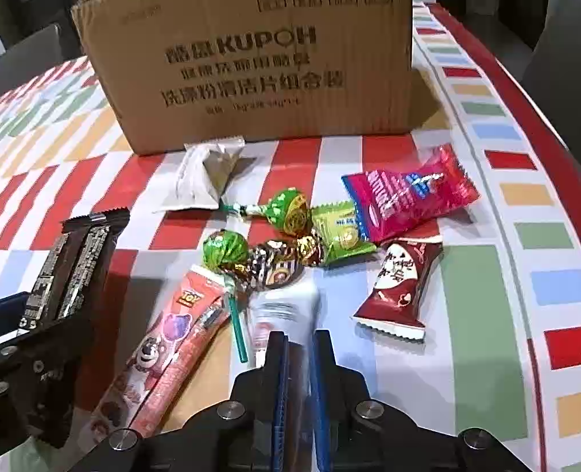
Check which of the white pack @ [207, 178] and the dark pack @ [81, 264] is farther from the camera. The white pack.
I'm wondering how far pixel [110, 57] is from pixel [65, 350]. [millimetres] Approximately 203 millimetres.
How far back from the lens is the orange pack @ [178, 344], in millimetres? Somewhere near 163 millimetres.
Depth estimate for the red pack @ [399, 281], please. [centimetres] 15.9 centimetres from the camera.
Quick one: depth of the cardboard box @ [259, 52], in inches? I'd say 8.3 inches.
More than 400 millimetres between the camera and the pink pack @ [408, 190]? no
